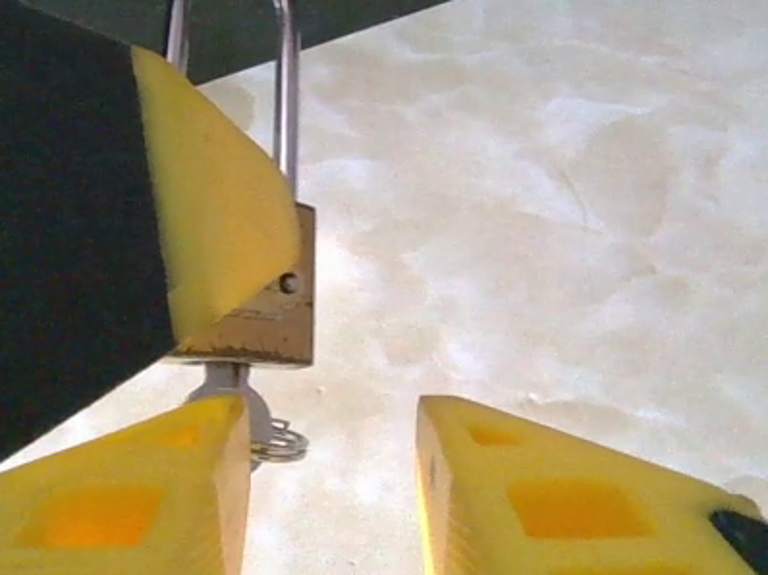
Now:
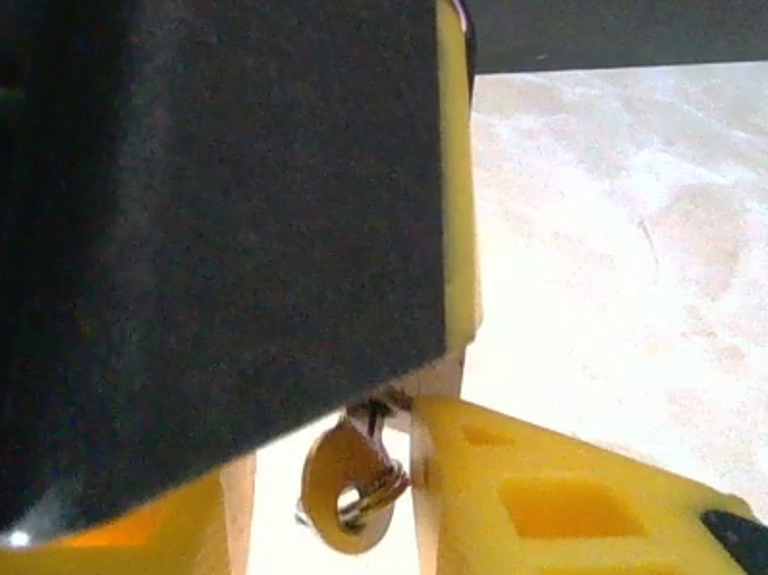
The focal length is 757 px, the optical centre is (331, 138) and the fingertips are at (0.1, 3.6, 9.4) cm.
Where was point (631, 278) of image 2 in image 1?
[559, 232]
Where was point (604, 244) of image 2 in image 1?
[527, 204]
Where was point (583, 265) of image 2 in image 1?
[509, 230]
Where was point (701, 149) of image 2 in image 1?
[612, 85]
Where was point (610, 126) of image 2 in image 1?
[516, 84]
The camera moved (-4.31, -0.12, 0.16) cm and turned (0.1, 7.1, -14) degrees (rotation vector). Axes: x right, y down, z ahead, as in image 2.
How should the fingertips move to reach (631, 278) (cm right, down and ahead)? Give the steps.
Same point in image 1: (559, 232)
Lens distortion: small
Without the rotation = (559, 232) rotated by (-0.1, -7.1, 14) degrees = (432, 271)
Shift in x = 432 − 631 = -199 px
Pixels from centre = 432 − 331 = 101 px
Depth = (focal length × move right − pixels from centre × move ahead) ÷ shift = (757 × (-4.31) − 101 × 0.16) ÷ (-199) = (-3262.67 − 16.16) ÷ (-199) = -3278.83 ÷ (-199) = 16.5 cm
Right of the camera = (x − centre x) × depth ÷ focal length = (631 − 331) × 16.5 ÷ 757 = 6.5 cm
Down from the camera = (y − centre y) × depth ÷ focal length = (278 − 138) × 16.5 ÷ 757 = 3.1 cm
From the fingertips = (right, down, depth) − fingertips = (6.5, 3.1, 16.5) − (0.1, 3.6, 9.4) = (6.4, -0.5, 7.1) cm
Would the fingertips close on that exact spot? no
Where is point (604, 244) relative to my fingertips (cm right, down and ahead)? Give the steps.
Same point in image 1: (527, 204)
Lens distortion: small
Without the rotation = (527, 204) rotated by (-0.1, -7.1, 14) degrees = (409, 237)
Shift in x = 409 − 604 = -195 px
Pixels from centre = 409 − 331 = 78 px
Depth = (focal length × move right − pixels from centre × move ahead) ÷ shift = (757 × (-4.31) − 78 × 0.16) ÷ (-195) = (-3262.67 − 12.48) ÷ (-195) = -3275.15 ÷ (-195) = 16.8 cm
Right of the camera = (x − centre x) × depth ÷ focal length = (604 − 331) × 16.8 ÷ 757 = 6.1 cm
Down from the camera = (y − centre y) × depth ÷ focal length = (244 − 138) × 16.8 ÷ 757 = 2.4 cm
From the fingertips = (right, down, depth) − fingertips = (6.1, 2.4, 16.8) − (0.1, 3.6, 9.4) = (6.0, -1.2, 7.4) cm
Would the fingertips close on that exact spot? no
